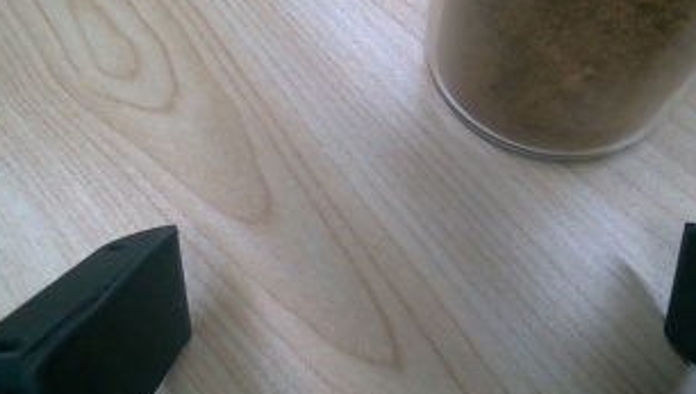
**How far is point (267, 372) from me, looking through this camera?**
11.8 cm.

**How far is point (35, 263) from me, looking through this camera?**
13.1 cm.

**How far is point (283, 58) from me, looking through this camera?**
15.4 cm.

**How far is point (371, 158) from me, looking through this camera?**
13.9 cm.

**How far is point (572, 174) from me, looking through this camera?**
13.4 cm.

**How far is point (644, 349) from me, looking through this camera?**
11.5 cm.

**Along the viewing direction, how far away is point (346, 310)?**
12.4 cm.

